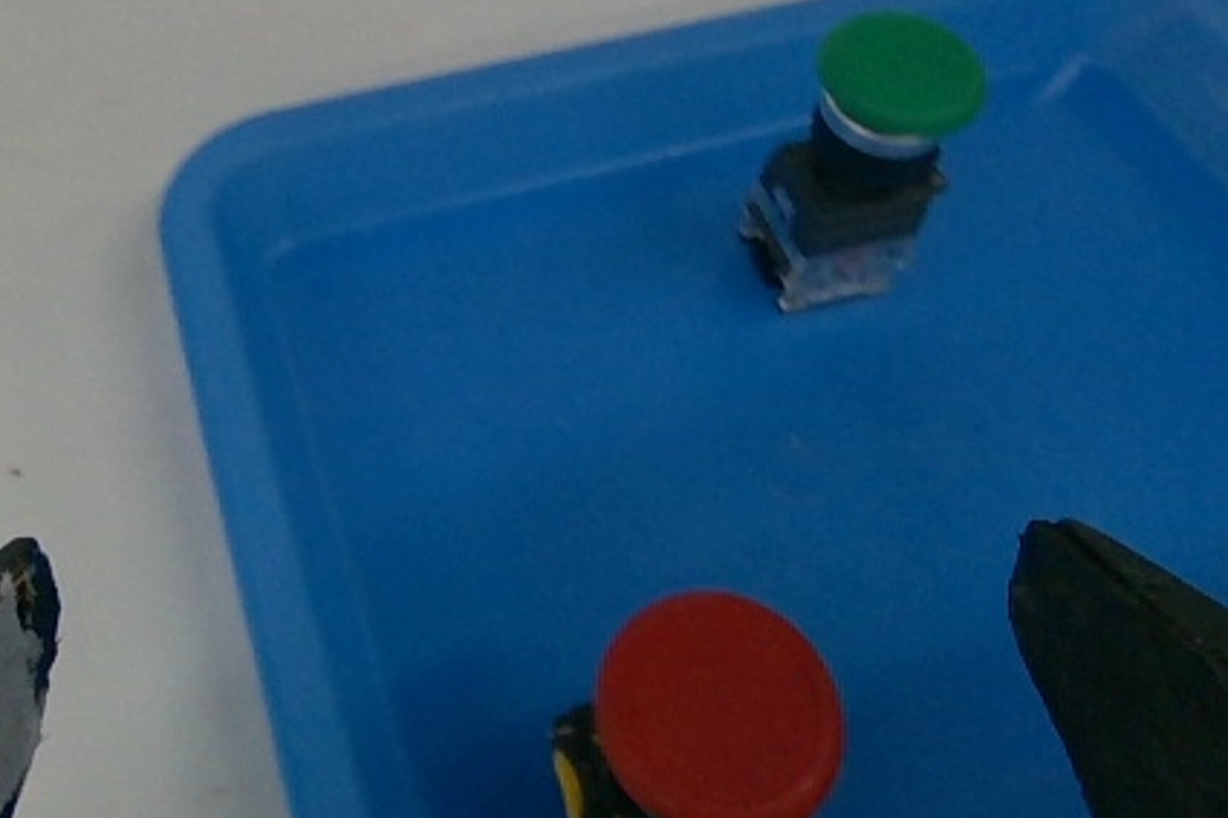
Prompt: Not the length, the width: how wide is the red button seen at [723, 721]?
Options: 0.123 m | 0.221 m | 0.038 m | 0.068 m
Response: 0.038 m

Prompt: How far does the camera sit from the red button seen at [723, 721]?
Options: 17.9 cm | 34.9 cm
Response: 17.9 cm

